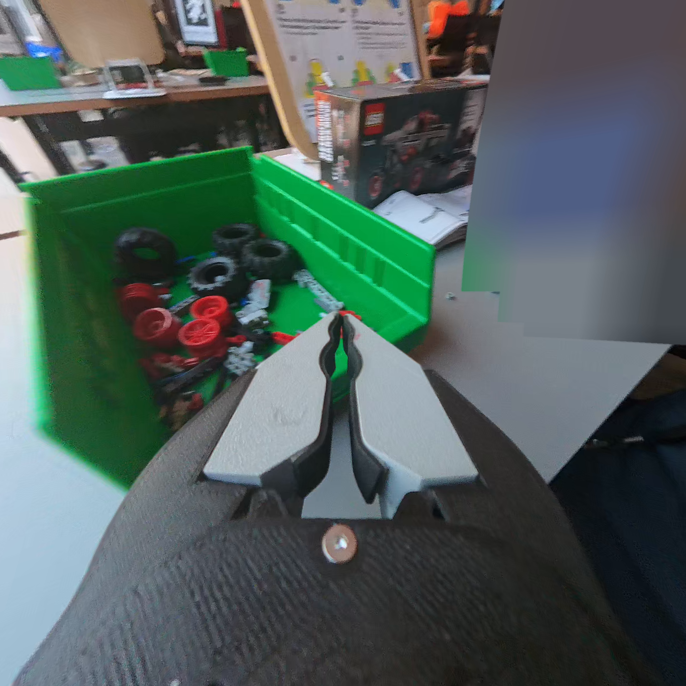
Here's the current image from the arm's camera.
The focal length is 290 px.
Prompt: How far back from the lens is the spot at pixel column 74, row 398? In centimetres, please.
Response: Approx. 12.7 cm.

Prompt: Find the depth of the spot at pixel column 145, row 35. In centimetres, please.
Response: Approx. 117.0 cm.

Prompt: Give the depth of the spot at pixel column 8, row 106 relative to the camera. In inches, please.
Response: Approx. 41.0 in.

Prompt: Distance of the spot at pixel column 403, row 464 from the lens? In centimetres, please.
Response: Approx. 6.7 cm.

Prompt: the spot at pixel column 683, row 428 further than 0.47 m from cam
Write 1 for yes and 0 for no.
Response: 0

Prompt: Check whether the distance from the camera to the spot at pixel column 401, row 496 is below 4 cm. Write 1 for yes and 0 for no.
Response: 0

